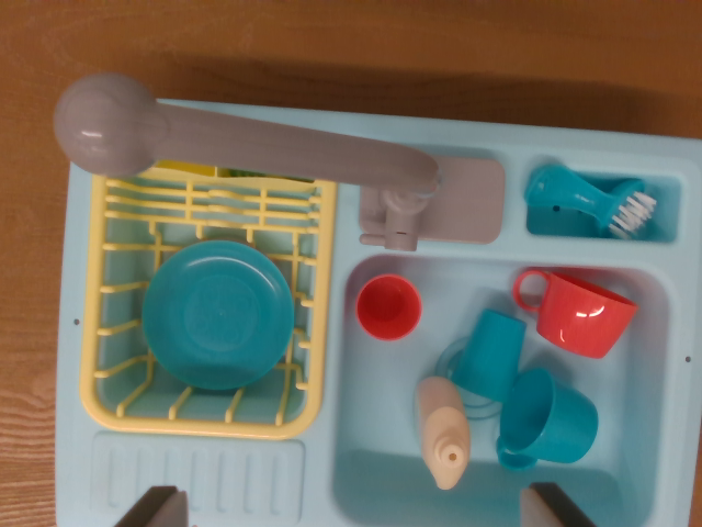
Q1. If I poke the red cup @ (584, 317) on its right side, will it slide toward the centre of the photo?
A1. Yes

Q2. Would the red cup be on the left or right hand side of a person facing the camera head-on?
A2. Left

